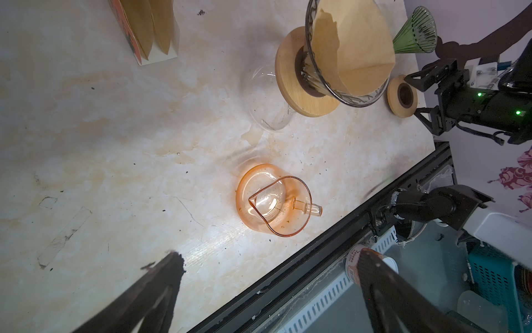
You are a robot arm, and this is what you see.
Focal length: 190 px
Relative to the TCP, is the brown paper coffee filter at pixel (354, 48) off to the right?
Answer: yes
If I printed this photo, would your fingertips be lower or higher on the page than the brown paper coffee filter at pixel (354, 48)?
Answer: lower
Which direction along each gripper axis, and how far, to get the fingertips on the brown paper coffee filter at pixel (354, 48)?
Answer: right by 96 mm / up by 97 mm / forward by 169 mm
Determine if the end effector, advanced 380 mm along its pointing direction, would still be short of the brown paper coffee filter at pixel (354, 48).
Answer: no
